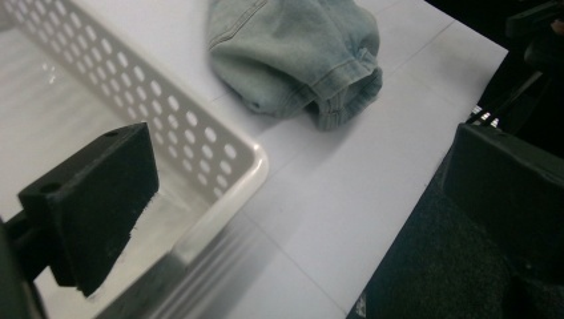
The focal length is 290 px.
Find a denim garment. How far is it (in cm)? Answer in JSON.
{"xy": [294, 47], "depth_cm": 24.2}
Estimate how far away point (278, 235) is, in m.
0.213
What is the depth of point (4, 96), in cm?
21.4
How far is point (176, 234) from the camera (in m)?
0.194
